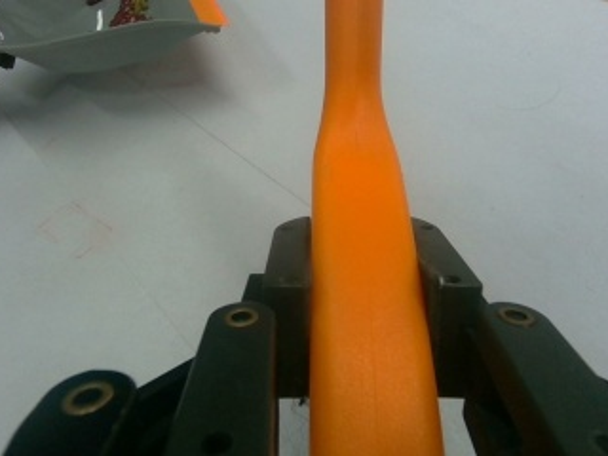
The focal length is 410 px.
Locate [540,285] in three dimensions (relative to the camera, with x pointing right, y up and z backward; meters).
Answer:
(0.106, -0.026, -0.181)

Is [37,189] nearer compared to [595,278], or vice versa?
[595,278]

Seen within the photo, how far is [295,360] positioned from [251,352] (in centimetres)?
1.9

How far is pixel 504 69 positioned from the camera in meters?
0.279

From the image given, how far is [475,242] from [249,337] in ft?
0.534

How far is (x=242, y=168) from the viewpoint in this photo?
25.3 centimetres

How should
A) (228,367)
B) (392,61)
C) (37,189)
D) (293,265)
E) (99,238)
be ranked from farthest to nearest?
1. (392,61)
2. (37,189)
3. (99,238)
4. (293,265)
5. (228,367)

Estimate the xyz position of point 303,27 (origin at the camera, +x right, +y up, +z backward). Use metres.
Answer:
(0.000, 0.169, -0.347)

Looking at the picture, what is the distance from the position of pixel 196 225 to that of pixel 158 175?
52mm

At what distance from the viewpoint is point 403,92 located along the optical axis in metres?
0.277

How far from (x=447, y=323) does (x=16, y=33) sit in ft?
1.179

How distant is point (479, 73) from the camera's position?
28.0 cm

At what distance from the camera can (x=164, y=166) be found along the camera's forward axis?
26.4cm

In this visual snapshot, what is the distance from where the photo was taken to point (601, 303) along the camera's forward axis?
17.2cm

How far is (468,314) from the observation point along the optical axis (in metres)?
0.075

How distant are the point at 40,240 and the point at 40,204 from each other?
31mm

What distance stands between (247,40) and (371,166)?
288 millimetres

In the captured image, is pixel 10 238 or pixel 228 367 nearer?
pixel 228 367

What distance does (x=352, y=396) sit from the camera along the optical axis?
6.9cm

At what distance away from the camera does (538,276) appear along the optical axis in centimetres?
18.4

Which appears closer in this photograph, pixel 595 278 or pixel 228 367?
pixel 228 367

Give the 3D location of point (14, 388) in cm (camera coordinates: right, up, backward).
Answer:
(-12.9, -7.2, -18.7)

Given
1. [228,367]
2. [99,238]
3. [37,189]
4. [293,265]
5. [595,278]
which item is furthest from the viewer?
[37,189]
